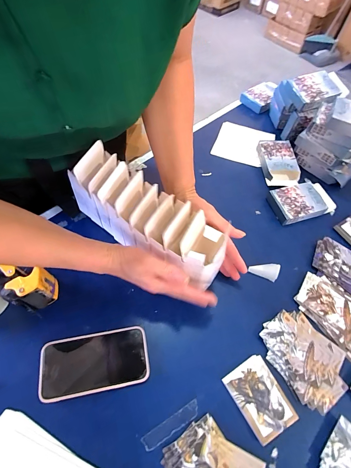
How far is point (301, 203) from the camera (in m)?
0.536
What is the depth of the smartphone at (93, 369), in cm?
37.6
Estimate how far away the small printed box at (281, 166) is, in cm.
60.5
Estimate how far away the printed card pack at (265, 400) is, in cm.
36.8
